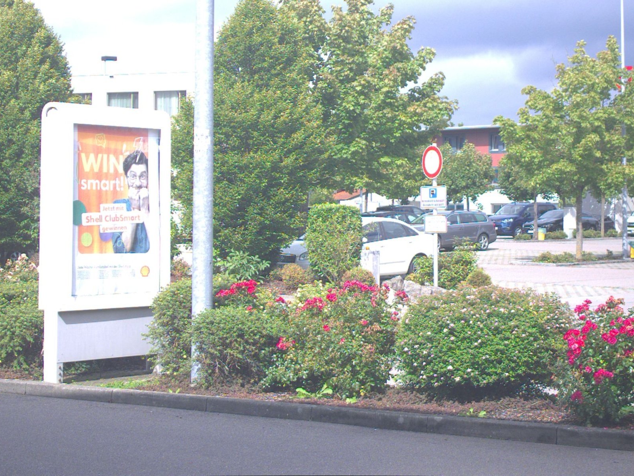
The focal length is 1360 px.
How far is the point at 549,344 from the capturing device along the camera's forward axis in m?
10.3

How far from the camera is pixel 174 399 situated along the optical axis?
36.7 feet

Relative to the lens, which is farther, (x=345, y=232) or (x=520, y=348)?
(x=345, y=232)

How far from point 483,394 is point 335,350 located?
123cm

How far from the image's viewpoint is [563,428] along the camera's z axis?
960 cm

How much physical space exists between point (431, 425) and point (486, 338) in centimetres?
81

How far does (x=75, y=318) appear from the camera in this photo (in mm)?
13071

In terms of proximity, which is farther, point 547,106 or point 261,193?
point 547,106

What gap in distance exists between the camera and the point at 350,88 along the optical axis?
96.0ft

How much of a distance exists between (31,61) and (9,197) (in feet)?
11.5

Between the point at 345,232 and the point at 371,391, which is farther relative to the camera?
the point at 345,232

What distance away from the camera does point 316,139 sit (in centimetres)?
2712

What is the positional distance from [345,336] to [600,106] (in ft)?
94.0

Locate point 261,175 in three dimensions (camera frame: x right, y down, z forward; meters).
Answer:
(-1.08, -1.19, 26.35)

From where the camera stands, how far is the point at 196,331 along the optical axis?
11.8 metres

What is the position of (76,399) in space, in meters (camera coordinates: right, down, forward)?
(-2.07, 1.38, 11.65)

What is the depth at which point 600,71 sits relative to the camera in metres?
38.0

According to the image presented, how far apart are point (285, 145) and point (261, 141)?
48 cm

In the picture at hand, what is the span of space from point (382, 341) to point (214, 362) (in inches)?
65.7

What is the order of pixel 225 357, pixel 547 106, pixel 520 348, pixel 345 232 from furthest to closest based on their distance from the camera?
pixel 547 106 → pixel 345 232 → pixel 225 357 → pixel 520 348

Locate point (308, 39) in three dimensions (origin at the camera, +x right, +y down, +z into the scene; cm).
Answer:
(-18, -398, 2738)

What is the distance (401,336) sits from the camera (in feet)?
36.0

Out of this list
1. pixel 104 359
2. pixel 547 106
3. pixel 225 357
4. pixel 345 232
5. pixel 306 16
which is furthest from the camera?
pixel 547 106
